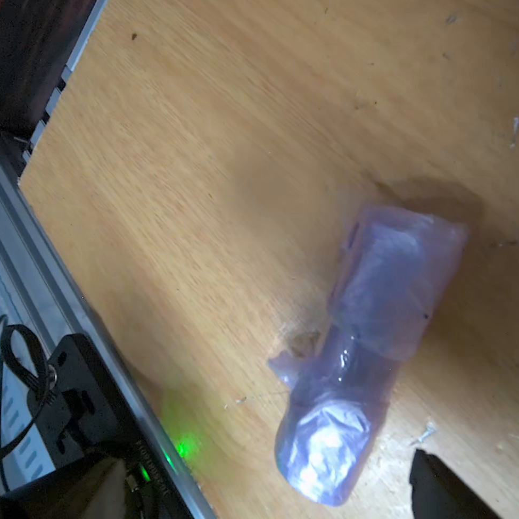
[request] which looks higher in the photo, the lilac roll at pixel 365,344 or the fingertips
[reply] the lilac roll at pixel 365,344
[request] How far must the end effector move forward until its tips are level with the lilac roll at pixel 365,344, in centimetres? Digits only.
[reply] 4.3
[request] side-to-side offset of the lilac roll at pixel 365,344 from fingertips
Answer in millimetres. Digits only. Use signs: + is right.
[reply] 38
